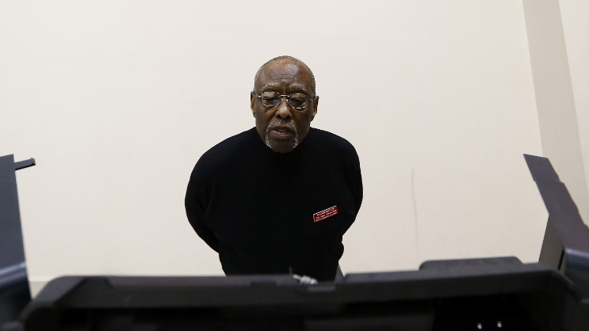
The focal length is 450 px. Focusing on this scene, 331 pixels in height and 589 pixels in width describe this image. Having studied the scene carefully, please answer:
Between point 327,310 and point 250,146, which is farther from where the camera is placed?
point 250,146

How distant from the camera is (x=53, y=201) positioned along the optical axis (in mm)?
1989

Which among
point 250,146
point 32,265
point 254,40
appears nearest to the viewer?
point 250,146

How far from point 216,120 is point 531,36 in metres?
1.86

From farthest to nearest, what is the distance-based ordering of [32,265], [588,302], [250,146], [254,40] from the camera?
[254,40] → [32,265] → [250,146] → [588,302]

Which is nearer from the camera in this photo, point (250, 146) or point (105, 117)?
point (250, 146)

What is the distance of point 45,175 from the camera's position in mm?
1998

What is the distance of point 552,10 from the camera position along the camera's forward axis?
2.48 meters

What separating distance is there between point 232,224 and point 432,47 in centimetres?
175

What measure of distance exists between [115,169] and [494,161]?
77.0 inches

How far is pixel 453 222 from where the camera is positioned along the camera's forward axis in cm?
238

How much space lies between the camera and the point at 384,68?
2445mm

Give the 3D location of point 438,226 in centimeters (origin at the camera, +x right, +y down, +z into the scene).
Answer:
(74, 32, 236)

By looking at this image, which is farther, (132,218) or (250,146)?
(132,218)

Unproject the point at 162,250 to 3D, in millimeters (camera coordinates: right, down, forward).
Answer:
(-604, 390, 2053)

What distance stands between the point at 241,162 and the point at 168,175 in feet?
2.86

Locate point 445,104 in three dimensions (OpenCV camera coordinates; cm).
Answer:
(82, -33, 249)

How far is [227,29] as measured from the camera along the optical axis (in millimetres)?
2280

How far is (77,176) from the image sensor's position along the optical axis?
6.63 ft

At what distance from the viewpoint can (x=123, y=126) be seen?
2092mm

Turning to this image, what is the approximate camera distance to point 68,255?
197 centimetres

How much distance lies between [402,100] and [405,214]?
0.61 m

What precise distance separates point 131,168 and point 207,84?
54cm
